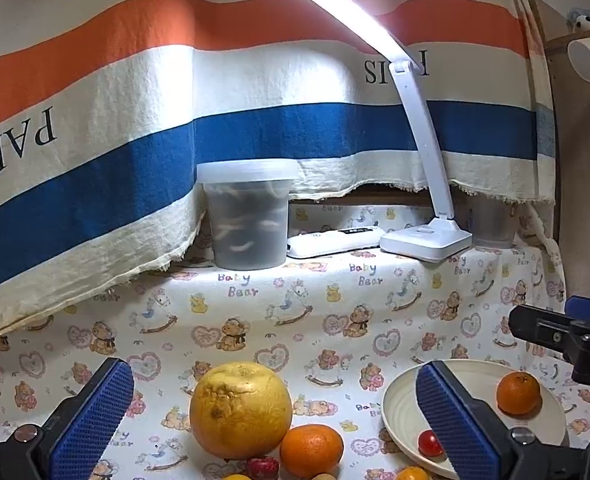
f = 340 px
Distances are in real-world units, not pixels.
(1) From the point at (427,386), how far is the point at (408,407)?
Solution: My estimate is 259 millimeters.
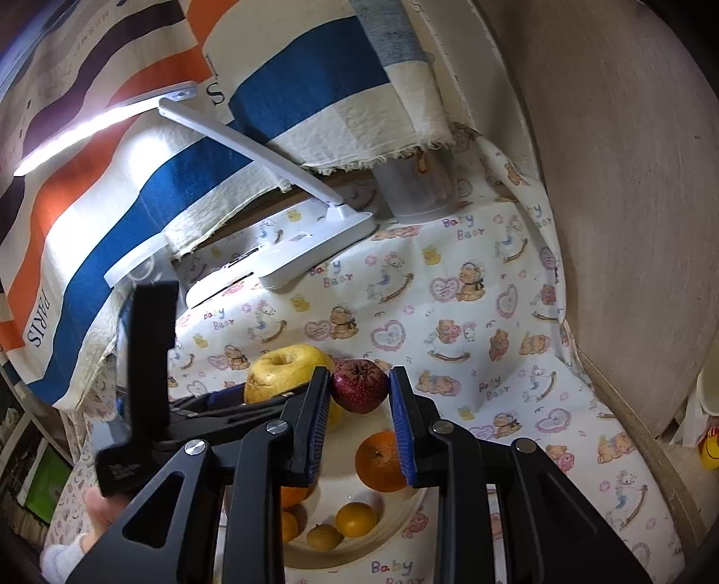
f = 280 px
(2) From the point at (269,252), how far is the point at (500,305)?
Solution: My estimate is 241 millimeters.
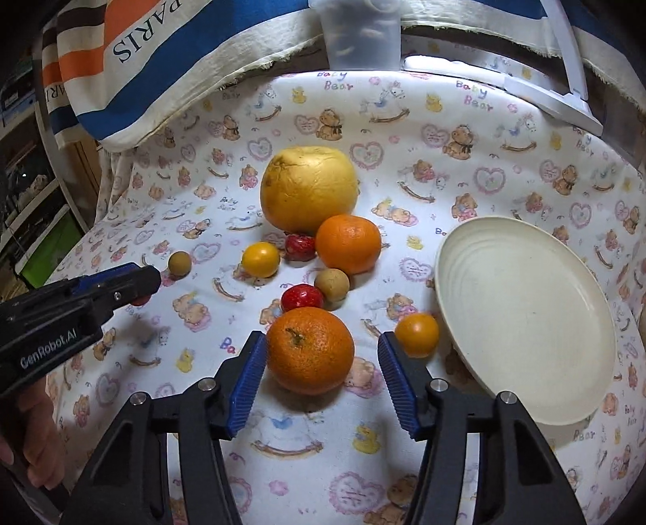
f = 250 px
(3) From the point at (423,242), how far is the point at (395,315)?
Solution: My estimate is 88 millimeters.
